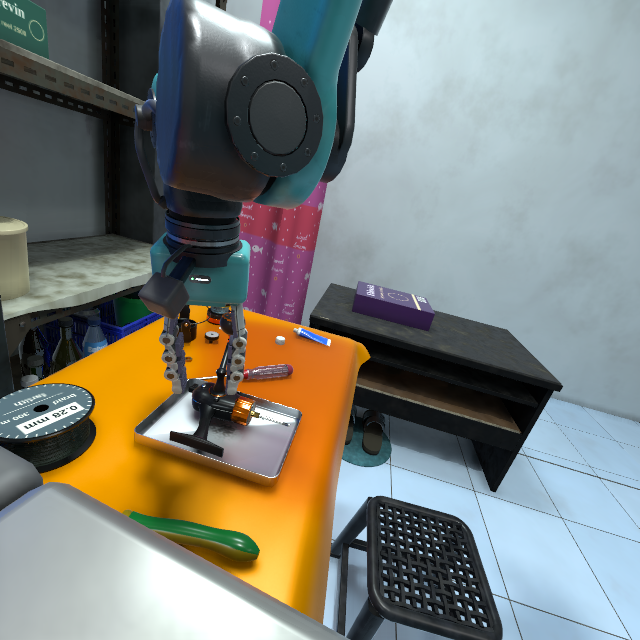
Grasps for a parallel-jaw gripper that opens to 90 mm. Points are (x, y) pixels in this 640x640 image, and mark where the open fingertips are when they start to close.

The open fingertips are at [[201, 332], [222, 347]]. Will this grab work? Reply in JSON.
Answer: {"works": true}

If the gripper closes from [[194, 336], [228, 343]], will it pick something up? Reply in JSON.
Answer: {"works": false, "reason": "blocked"}

